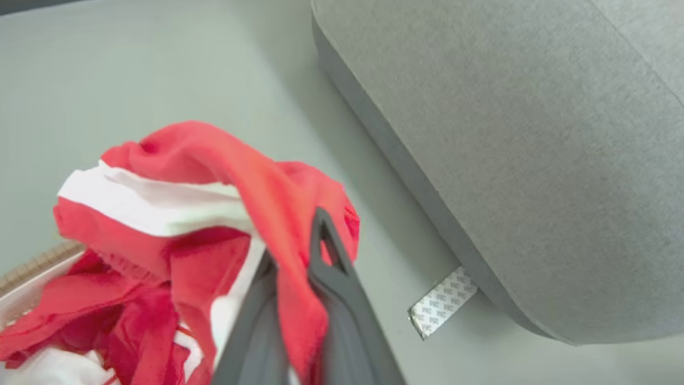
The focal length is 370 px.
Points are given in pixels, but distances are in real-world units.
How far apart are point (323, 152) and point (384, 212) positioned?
4.95 inches

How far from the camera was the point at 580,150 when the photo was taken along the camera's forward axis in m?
0.33

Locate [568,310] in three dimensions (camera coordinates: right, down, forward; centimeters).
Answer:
(22.8, 12.0, 39.7)

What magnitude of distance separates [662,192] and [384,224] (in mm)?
304

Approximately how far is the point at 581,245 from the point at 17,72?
66.6 centimetres

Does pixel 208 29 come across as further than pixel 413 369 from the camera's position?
Yes

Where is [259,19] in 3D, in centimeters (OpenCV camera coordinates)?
(-14.1, -29.8, 61.4)

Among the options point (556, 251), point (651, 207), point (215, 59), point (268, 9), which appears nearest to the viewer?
point (651, 207)

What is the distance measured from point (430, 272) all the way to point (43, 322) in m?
0.46

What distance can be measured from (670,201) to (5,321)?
502 millimetres

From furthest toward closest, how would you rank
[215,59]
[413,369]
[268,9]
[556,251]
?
[268,9] > [215,59] > [413,369] > [556,251]

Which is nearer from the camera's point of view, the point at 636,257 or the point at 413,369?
the point at 636,257

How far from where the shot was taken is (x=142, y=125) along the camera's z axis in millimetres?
455

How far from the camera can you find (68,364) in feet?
0.73

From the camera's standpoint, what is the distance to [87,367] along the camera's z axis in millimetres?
226

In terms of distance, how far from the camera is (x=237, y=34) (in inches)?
22.91

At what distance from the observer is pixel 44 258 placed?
230mm

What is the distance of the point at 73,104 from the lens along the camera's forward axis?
16.90 inches

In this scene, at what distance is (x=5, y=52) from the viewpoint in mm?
418

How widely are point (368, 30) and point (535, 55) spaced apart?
7.32 inches

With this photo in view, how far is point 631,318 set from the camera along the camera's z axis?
1.183 feet

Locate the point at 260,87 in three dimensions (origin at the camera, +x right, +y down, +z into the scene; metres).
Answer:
(-0.125, -0.163, 0.556)

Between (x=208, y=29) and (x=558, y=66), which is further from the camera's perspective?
(x=208, y=29)
